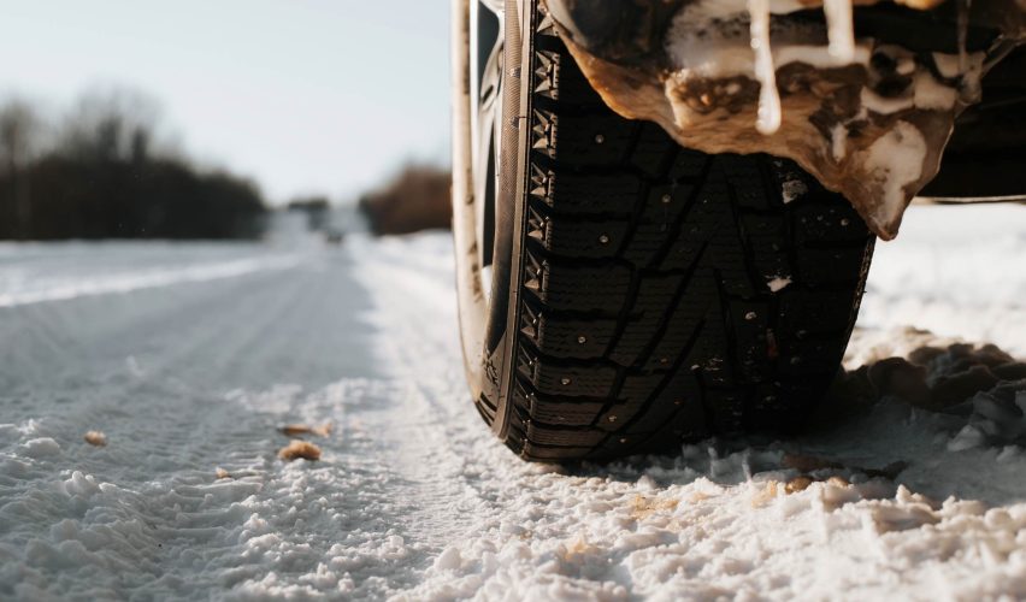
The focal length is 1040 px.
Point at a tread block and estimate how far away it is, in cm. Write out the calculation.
Position in the image: (585, 192)
Edges: (531, 186), (637, 196)
Span in the image = √((637 − 531)² + (196 − 186)²) = 106 px
Actual span ≈ 6.3 cm
Depth = focal length × actual span / span in the image = 1040 × 6.3 / 106 = 61.8 cm
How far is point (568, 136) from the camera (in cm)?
60.3
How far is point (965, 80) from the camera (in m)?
0.49
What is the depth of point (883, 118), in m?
0.49
